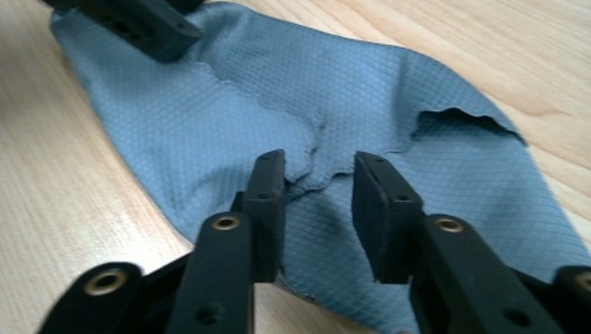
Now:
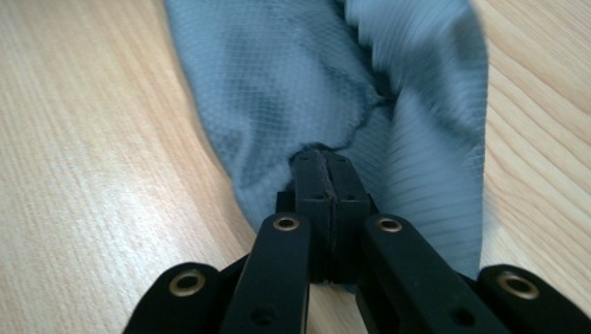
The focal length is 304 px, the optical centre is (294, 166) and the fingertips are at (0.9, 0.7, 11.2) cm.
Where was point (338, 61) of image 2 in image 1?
[276, 97]
